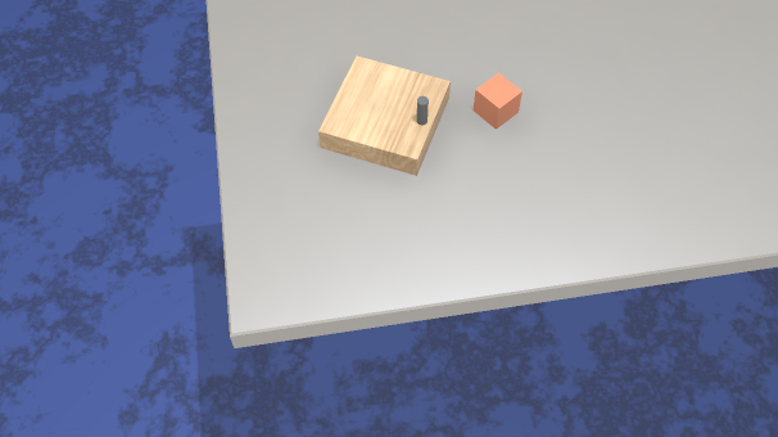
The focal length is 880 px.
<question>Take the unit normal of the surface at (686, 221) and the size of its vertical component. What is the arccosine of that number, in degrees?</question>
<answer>About 0°.</answer>
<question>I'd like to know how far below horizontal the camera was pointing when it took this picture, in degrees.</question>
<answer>About 58°.</answer>
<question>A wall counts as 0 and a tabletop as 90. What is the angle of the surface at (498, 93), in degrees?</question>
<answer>About 90°.</answer>
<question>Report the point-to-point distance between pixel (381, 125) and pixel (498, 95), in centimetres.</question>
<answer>About 12 centimeters.</answer>
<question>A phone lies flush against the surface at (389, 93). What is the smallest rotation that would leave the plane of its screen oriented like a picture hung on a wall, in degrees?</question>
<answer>About 90°.</answer>
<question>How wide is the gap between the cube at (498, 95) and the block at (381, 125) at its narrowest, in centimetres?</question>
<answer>About 3 centimeters.</answer>
